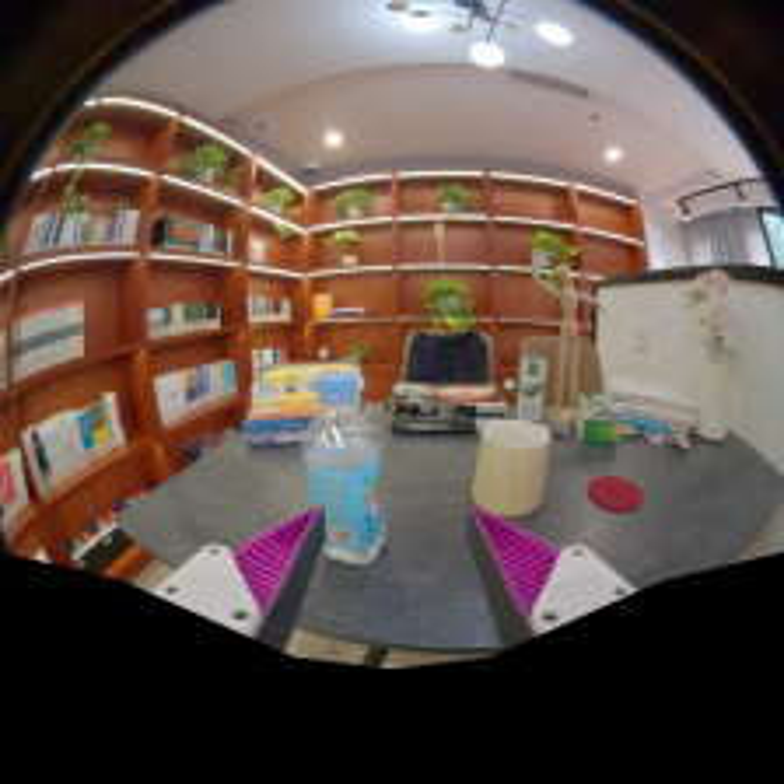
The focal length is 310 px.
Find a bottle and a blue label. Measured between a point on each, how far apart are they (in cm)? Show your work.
Bottle: pixel (341, 446), depth ≈ 21.0 cm
Blue label: pixel (348, 498), depth ≈ 21.5 cm
Offset across the image ≈ 4.1 cm
Depth offset = 21.5 − 21.0 = 0.5 cm
Total distance = √(offset across the image² + depth offset²) = √(4.1² + 0.5²) = 4.1 cm
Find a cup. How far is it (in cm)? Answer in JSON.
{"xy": [509, 477], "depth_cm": 28.6}
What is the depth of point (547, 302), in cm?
231.3
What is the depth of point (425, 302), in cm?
251.8
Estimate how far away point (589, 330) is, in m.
2.128
